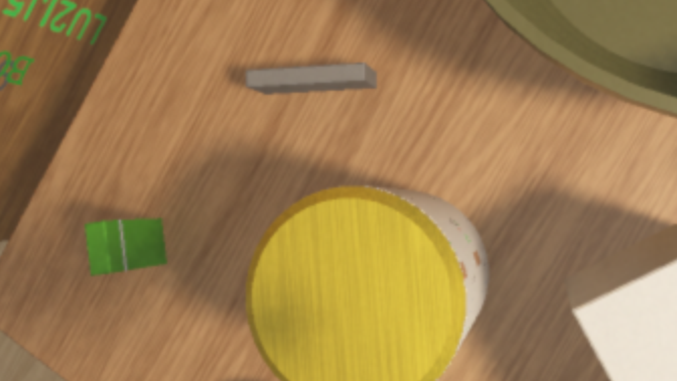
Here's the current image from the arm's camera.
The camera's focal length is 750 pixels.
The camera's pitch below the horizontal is 75°.
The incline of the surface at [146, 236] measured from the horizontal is 90°.
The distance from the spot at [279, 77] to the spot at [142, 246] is 10 centimetres.
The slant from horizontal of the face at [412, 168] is 0°.
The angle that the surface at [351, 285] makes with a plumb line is 90°.
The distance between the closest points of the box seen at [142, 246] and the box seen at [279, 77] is 8 centimetres.
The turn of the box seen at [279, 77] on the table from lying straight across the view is 1°.
